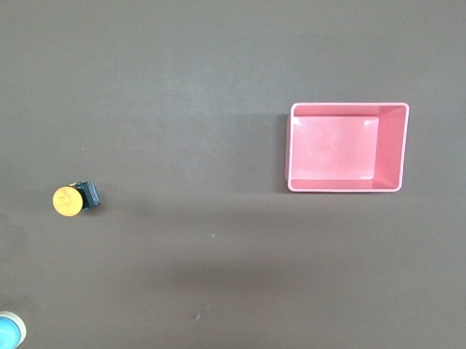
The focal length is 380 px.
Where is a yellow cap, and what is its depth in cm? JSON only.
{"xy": [66, 199], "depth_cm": 48.3}
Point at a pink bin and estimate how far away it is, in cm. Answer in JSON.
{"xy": [346, 146], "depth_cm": 53.3}
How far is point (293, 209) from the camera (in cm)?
55.5
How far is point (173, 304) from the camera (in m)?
0.592
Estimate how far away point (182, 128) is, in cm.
53.6
